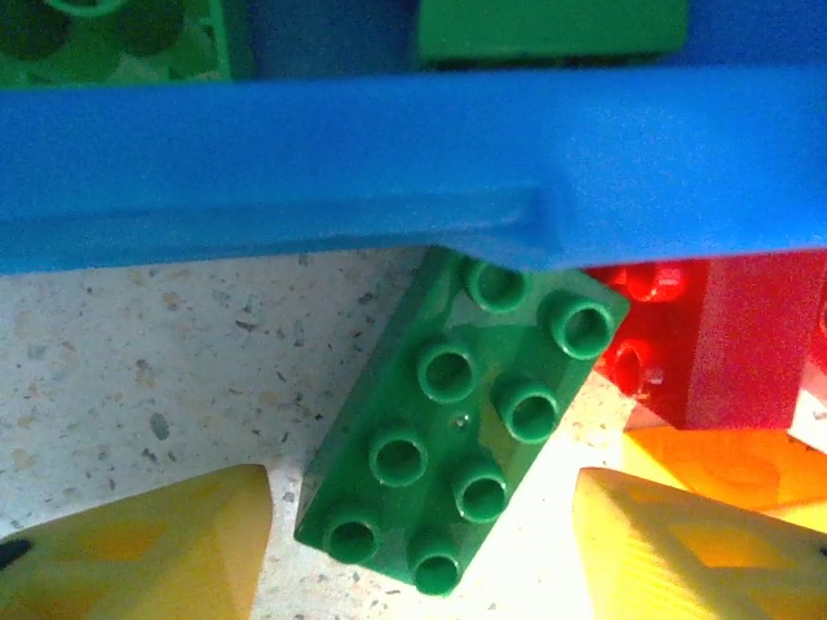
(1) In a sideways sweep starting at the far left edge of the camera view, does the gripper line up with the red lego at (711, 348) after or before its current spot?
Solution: after
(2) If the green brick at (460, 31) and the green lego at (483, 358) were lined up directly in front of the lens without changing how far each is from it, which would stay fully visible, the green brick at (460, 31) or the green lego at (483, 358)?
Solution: the green brick
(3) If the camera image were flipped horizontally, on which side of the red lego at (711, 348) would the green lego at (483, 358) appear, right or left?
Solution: right
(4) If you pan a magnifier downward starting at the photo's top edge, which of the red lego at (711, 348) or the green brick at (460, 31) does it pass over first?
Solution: the green brick
